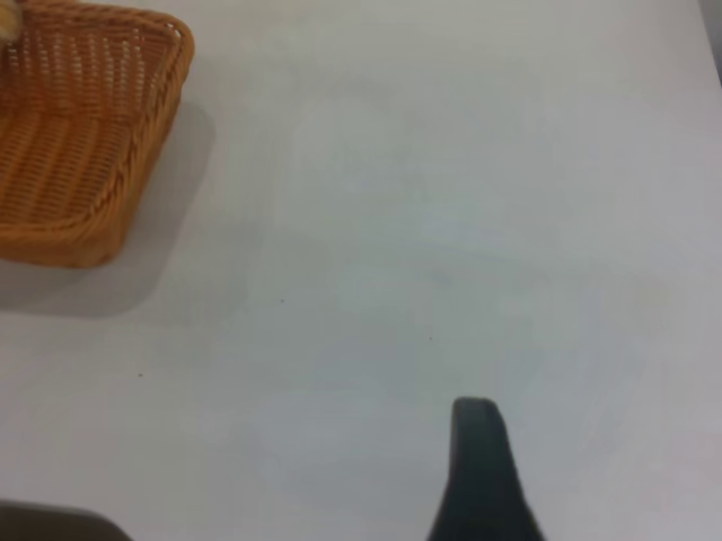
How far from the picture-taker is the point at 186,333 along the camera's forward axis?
1.494 ft

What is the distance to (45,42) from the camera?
1.633ft

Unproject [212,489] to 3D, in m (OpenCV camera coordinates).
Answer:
(-0.084, 0.127, 0.407)

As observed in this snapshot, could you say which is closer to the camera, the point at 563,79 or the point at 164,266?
the point at 164,266

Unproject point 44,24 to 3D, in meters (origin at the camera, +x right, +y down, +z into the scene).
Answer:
(-0.220, -0.178, 0.490)

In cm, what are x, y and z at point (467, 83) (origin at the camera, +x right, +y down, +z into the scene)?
(9.6, -16.4, 59.0)

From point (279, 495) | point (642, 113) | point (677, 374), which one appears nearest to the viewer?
point (279, 495)

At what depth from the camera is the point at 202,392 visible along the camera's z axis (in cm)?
43.6

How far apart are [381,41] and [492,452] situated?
0.557m

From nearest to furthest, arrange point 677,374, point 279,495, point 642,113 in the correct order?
point 279,495
point 677,374
point 642,113

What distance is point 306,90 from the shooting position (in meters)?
0.573

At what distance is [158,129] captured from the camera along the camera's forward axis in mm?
427

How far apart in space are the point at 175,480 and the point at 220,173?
9.10 inches

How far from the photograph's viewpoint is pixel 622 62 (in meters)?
0.617

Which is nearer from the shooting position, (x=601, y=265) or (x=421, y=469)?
(x=421, y=469)

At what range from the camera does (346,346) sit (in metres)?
0.459

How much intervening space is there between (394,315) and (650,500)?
19.6 cm

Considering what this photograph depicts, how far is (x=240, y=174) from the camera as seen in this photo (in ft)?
1.722

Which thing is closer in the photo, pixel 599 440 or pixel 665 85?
pixel 599 440

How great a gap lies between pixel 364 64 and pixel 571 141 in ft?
0.608

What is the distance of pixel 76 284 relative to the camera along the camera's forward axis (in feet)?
1.534

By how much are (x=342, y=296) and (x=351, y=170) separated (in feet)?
0.369

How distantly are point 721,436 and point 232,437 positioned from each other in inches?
12.31
